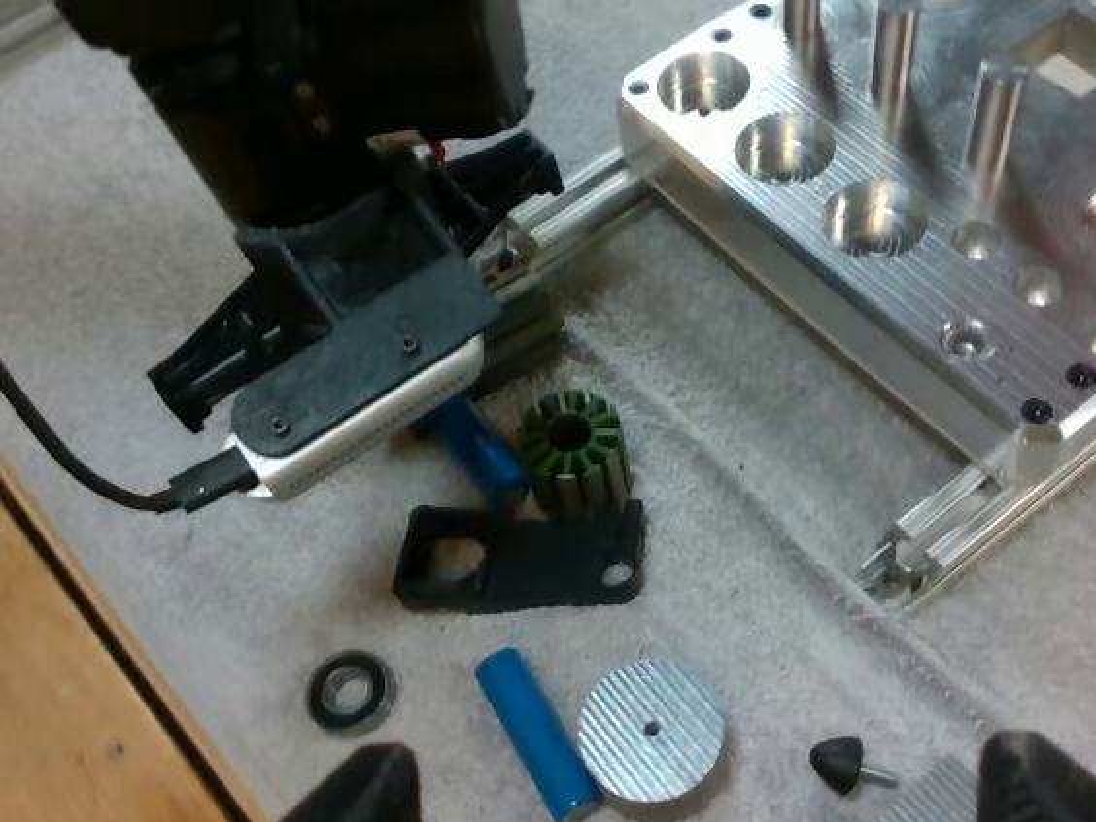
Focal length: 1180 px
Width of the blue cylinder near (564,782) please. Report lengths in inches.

0.7 inches

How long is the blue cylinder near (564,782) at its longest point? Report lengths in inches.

2.6 inches

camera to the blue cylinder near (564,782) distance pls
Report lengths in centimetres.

40.2 centimetres

